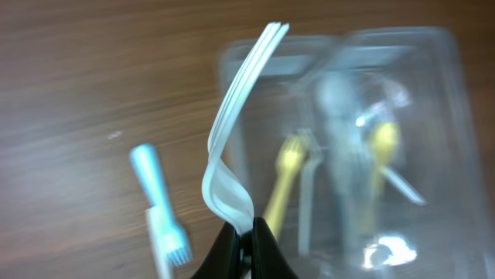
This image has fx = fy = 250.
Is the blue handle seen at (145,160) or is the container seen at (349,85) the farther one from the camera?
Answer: container
